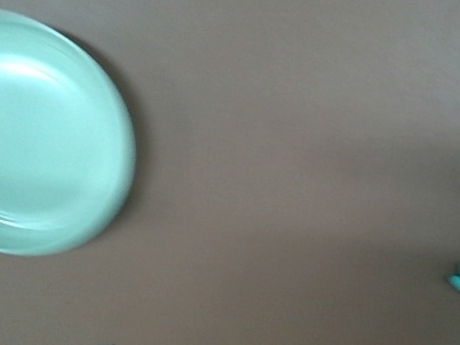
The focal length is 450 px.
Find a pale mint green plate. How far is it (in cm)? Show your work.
Position in the image: (20, 134)
Edges: (21, 15), (21, 253)
Span in pixels = 253 − 15 = 238 px
Actual span ≈ 19.9 cm
Depth = focal length × actual span ÷ span in pixels = 450 × 19.9 ÷ 238 = 37.6 cm
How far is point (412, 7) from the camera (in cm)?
38.2
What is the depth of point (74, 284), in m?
0.430
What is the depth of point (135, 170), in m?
0.404
